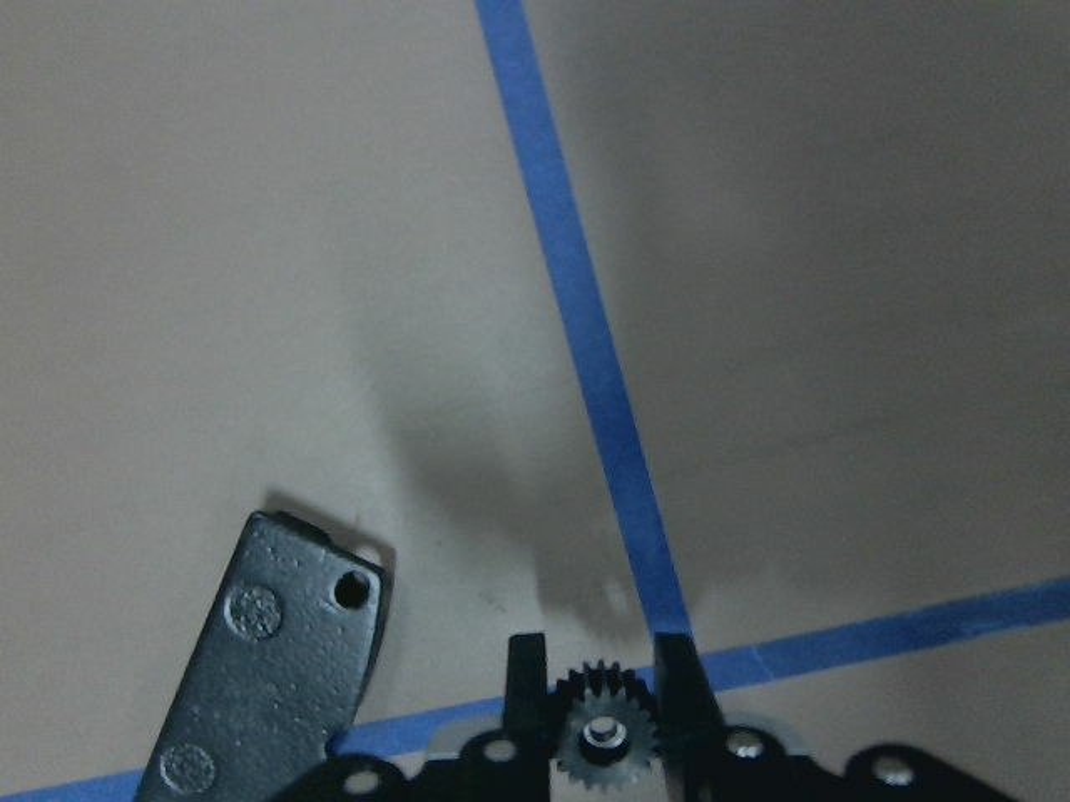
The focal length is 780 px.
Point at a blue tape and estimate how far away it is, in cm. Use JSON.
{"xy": [540, 157], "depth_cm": 18.2}
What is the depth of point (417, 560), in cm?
20.3
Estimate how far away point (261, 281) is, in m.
0.194
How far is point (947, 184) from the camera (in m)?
0.175
